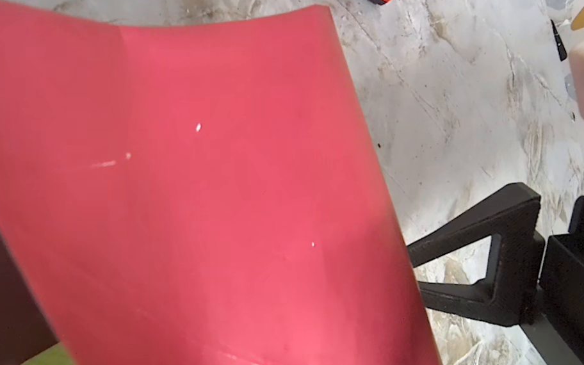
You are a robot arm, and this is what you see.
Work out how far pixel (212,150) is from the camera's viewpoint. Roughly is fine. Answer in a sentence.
I'd estimate 5 inches.
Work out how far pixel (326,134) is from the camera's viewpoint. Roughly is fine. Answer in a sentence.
I'd estimate 6 inches.
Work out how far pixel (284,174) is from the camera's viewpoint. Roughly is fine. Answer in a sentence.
I'd estimate 5 inches.
